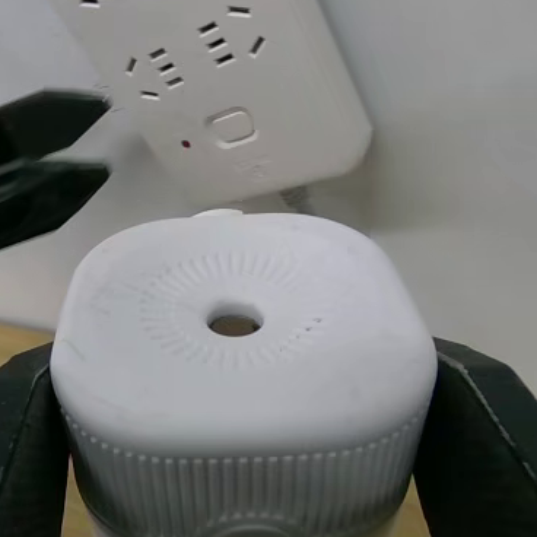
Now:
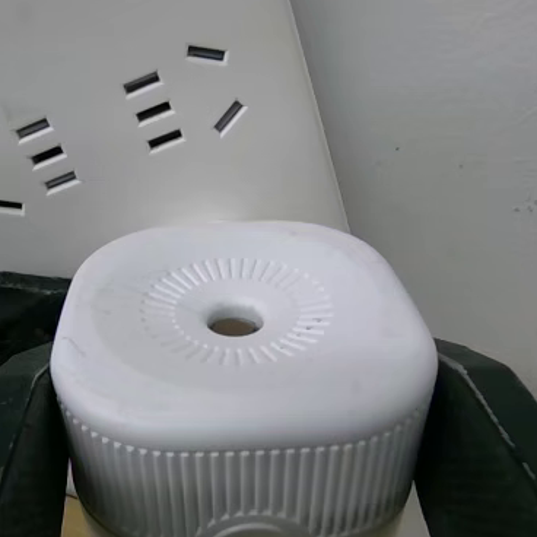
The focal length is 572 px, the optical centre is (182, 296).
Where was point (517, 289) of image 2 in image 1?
[478, 58]
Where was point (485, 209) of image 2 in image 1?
out of view
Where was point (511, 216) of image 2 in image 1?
out of view
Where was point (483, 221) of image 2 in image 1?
out of view
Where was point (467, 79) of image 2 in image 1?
out of view
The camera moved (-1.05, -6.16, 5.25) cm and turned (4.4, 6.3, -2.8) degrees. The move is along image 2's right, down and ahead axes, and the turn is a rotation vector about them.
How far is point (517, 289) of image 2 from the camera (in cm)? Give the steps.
In image 1: (478, 58)
Lens distortion: too large to triangulate
Estimated depth ≈ 16.1 cm
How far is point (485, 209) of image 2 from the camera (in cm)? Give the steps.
In image 1: out of view, so can't triangulate
Estimated depth ≈ 14.8 cm
